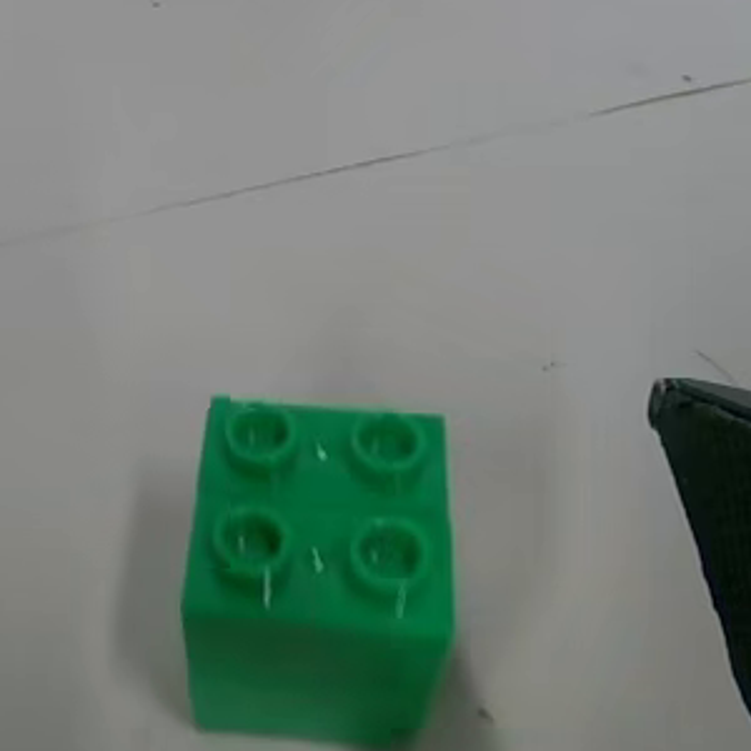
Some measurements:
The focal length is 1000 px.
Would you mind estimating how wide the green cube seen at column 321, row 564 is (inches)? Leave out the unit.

1.3

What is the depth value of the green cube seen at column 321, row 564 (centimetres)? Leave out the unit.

12.2

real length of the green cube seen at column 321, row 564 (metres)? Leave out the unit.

0.049

